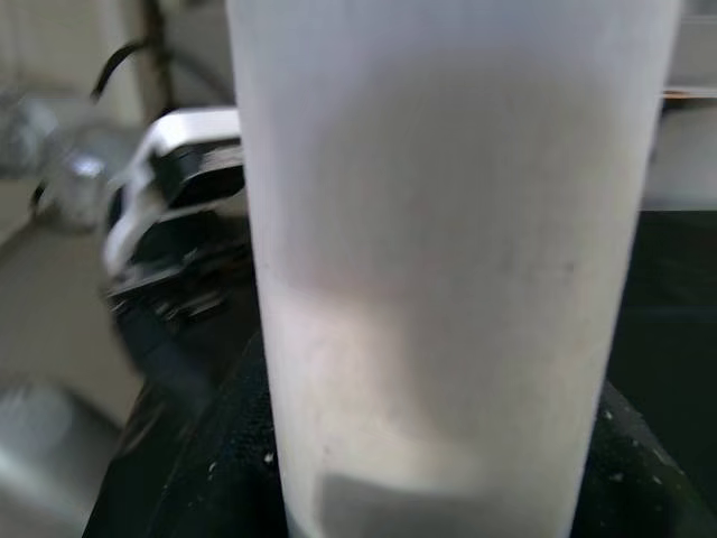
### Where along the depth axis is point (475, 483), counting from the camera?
56 mm

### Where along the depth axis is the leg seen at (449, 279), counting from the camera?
52 mm

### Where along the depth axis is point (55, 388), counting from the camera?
359 mm

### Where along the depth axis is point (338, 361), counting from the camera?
55 mm

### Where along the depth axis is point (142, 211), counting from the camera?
207 mm

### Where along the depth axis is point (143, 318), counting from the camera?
195 mm

